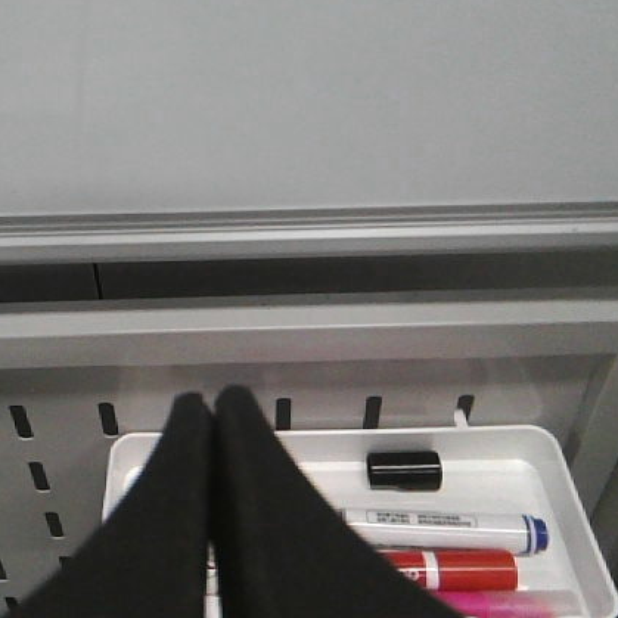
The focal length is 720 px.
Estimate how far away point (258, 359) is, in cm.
32.9
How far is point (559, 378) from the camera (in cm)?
33.8
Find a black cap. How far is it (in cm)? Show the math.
Position in the image: (403, 468)
Edges: (366, 471), (441, 471)
Size in pixels = 441 - 366 = 75 px
True size ~ 3.5 cm
Depth = focal length * true size / size in pixels = 720 * 3.5 / 75 = 33.6 cm
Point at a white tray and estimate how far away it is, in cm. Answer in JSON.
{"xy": [506, 446], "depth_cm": 35.8}
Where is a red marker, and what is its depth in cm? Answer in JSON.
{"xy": [462, 568], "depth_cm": 31.8}
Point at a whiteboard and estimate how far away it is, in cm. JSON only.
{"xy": [211, 58], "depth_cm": 26.8}
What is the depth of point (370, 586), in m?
0.06
